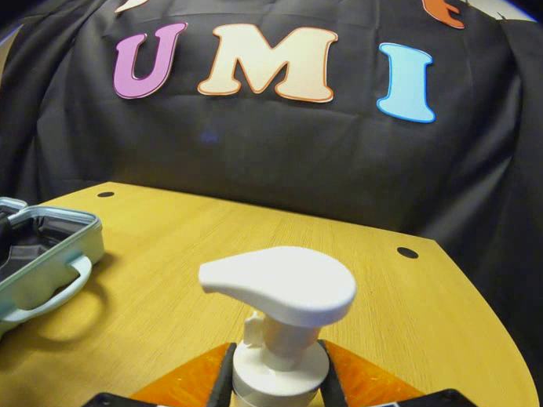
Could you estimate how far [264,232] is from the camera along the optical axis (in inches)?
22.39

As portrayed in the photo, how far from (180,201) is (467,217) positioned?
0.938 m

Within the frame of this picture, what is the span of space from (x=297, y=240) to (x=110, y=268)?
1.277 feet

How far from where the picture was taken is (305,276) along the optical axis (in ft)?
0.270

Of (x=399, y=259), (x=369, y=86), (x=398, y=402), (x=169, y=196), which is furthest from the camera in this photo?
(x=169, y=196)

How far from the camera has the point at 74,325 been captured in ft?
0.670

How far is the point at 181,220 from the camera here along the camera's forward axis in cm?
57.0

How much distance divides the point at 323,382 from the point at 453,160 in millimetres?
807

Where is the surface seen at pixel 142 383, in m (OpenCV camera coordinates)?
(-0.129, 0.190, 0.159)

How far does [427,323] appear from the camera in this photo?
0.291m

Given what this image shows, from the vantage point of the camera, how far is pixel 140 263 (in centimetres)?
37.2

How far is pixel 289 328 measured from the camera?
0.257 ft

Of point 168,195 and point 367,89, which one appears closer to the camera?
point 367,89

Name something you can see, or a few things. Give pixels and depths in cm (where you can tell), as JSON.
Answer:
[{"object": "white pump bottle", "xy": [279, 301], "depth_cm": 7.3}, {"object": "suitcase", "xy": [8, 277]}, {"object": "wooden table", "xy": [212, 238], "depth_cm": 50.7}]

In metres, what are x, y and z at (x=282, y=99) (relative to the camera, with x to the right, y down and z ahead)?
(0.030, -0.330, 0.643)

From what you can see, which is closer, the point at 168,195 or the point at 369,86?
the point at 369,86

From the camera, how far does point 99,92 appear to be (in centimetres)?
69.0

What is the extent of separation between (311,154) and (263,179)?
0.158 m
